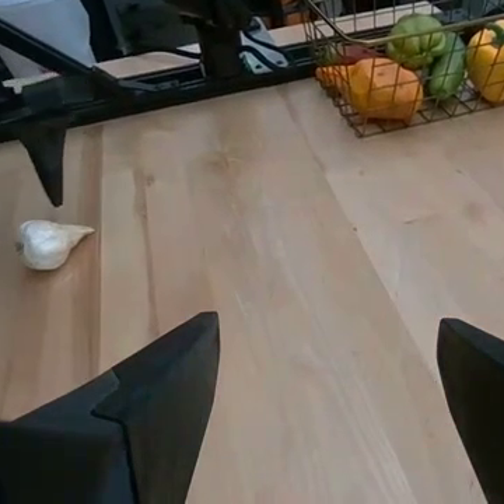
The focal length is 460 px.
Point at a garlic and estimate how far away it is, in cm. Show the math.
Pixel: (46, 240)
Endpoints: (50, 268), (57, 223)
Size in pixels = √((57 - 50)² + (268 - 223)²) = 46 px
Real size ≈ 4.2 cm
Depth = focal length × real size / size in pixels = 460 × 4.2 / 46 = 42.0 cm
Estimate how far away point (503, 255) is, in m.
0.39
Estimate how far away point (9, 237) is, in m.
0.45
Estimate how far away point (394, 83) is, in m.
0.50
